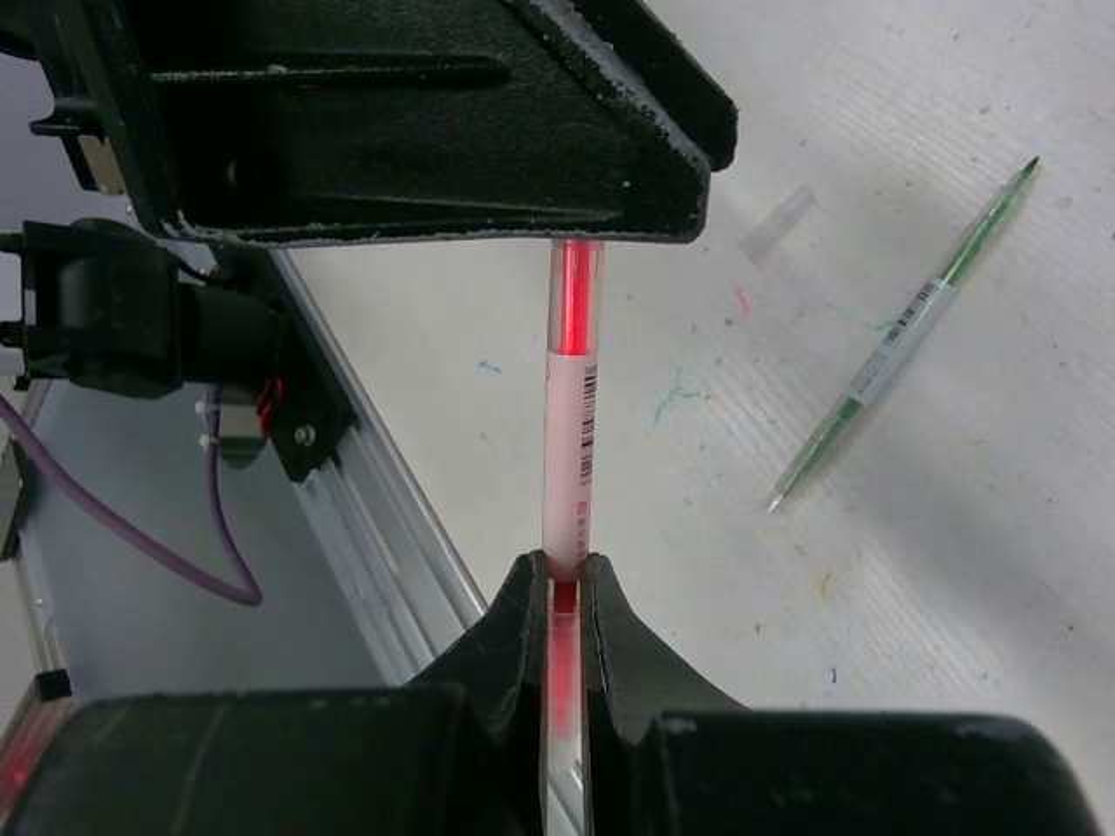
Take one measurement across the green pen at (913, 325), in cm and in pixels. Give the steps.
Actual size ≈ 14.4 cm
Endpoints: (776, 508), (1038, 159)
Apparent size = √((1038 - 776)² + (508 - 159)²) = 436 px
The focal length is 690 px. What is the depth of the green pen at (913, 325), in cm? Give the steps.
Distance from the camera = focal length · actual size / apparent size = 690 · 14.4 / 436 = 22.8 cm
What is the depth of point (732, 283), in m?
0.279
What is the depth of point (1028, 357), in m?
0.218
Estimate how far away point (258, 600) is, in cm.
47.7
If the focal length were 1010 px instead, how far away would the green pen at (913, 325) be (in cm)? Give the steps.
Distance from the camera = focal length · actual size / apparent size = 1010 · 14.4 / 436 = 33.4 cm
